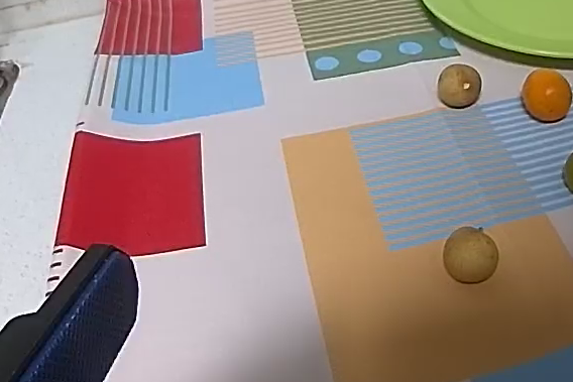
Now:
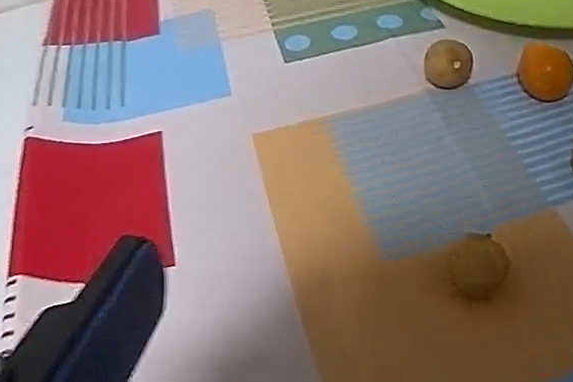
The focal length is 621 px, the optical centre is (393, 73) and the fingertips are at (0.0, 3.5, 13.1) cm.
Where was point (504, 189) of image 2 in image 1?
[502, 195]
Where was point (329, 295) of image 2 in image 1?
[339, 277]
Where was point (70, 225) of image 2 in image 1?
[113, 212]
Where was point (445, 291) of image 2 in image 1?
[441, 278]
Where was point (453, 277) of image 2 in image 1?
[448, 266]
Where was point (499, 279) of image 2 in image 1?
[489, 270]
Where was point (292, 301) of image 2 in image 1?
[306, 280]
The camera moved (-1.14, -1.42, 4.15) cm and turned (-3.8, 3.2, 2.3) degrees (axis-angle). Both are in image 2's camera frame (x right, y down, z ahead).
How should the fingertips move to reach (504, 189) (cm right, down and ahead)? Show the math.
In image 1: (502, 195)
Lens distortion: small
Without the rotation = (502, 195) rotated by (3.8, -3.2, -2.3) degrees = (469, 148)
Shift in y = 148 - 189 = -41 px
Pixels from centre = 148 - 73 = 75 px
Depth = (focal length × move down - pixels from centre × move ahead) / shift = (621 × (-1.42) - 75 × 4.15) / (-41) = (-881.82 - 311.25) / (-41) = -1193.07 / (-41) = 29.1 cm
Right of the camera ≈ 5.3 cm
Down from the camera ≈ 5.6 cm
From the fingertips = (right, down, depth) - fingertips = (5.3, 5.6, 29.1) - (0.0, 3.5, 13.1) = (5.3, 2.1, 16.0) cm
If I closed now, would that point be between the fingertips? no
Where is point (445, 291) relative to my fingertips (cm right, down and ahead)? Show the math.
In image 1: (441, 278)
Lens distortion: small
Without the rotation = (441, 278) rotated by (3.8, -3.2, -2.3) degrees = (413, 231)
Shift in y = 231 - 291 = -60 px
Pixels from centre = 231 - 73 = 158 px
Depth = (focal length × move down - pixels from centre × move ahead) / shift = (621 × (-1.42) - 158 × 4.15) / (-60) = (-881.82 - 655.7) / (-60) = -1537.52 / (-60) = 25.6 cm
Right of the camera ≈ 2.3 cm
Down from the camera ≈ 9.5 cm
From the fingertips = (right, down, depth) - fingertips = (2.3, 9.5, 25.6) - (0.0, 3.5, 13.1) = (2.3, 6.0, 12.5) cm
If I closed now, would that point be between the fingertips? no
